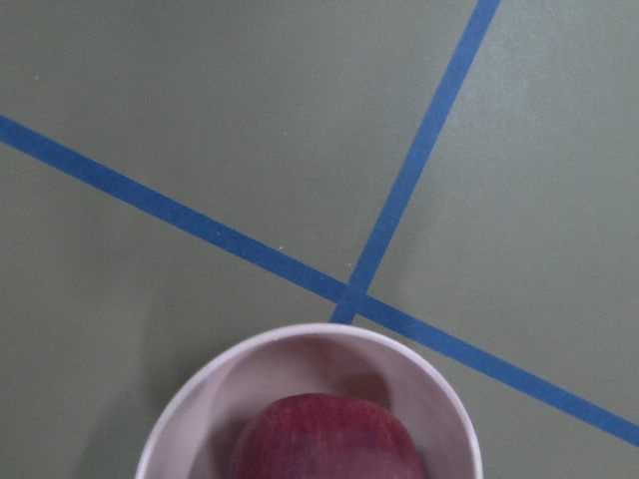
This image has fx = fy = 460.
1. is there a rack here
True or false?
False
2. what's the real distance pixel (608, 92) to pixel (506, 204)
7.9 centimeters
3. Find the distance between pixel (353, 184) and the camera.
21.6 centimeters
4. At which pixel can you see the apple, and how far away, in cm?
(325, 440), 15.8 centimeters
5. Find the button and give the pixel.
This photo doesn't show any button.
